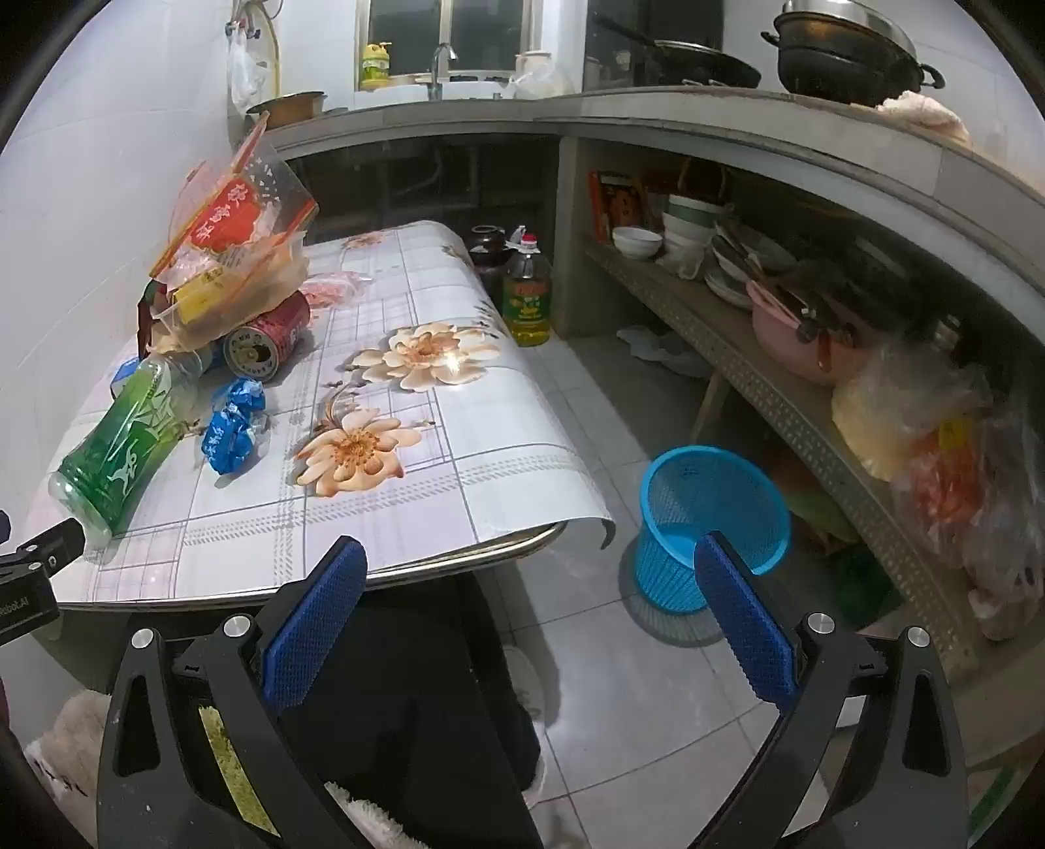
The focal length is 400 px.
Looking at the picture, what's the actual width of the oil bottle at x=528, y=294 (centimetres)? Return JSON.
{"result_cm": 14.6}
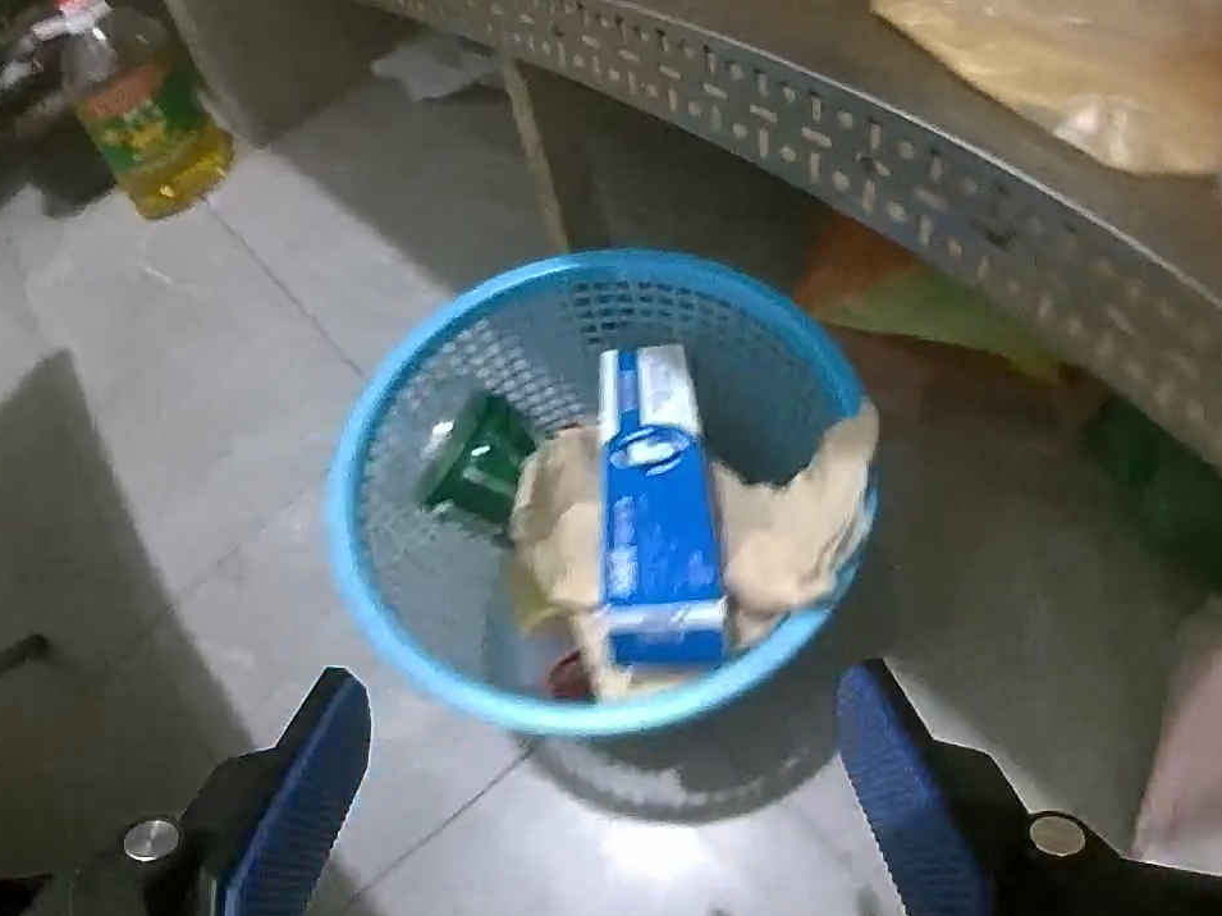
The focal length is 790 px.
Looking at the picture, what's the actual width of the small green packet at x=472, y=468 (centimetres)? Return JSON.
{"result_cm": 4.8}
